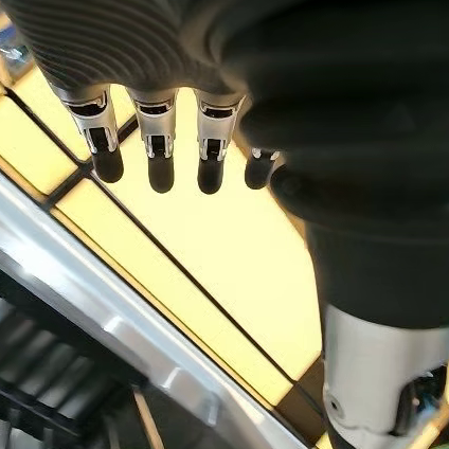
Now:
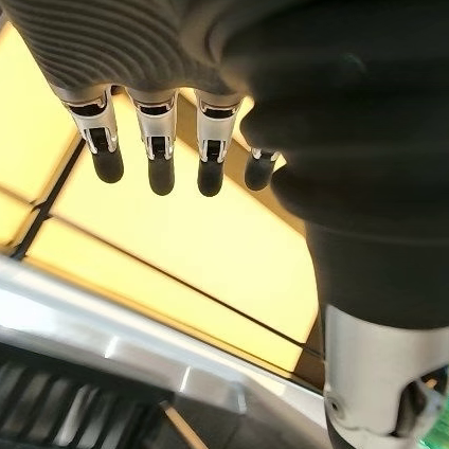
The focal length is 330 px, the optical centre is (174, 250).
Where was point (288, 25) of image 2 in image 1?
on the gripper
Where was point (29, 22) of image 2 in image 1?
on the gripper
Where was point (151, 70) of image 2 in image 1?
on the gripper
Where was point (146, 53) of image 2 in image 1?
on the gripper
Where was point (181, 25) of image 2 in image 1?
on the gripper
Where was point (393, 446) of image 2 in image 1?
on the gripper
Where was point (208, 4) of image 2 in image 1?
on the gripper
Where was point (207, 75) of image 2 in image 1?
on the gripper
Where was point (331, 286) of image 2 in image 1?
on the gripper
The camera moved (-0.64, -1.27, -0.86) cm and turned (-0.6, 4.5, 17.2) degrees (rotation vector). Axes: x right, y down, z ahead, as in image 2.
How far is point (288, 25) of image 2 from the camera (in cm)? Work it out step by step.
Match in image 1: it moves with the camera, so can't triangulate
Depth ≈ 4.7 cm
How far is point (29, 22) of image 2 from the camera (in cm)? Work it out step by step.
Match in image 1: it moves with the camera, so can't triangulate
Depth ≈ 7.4 cm
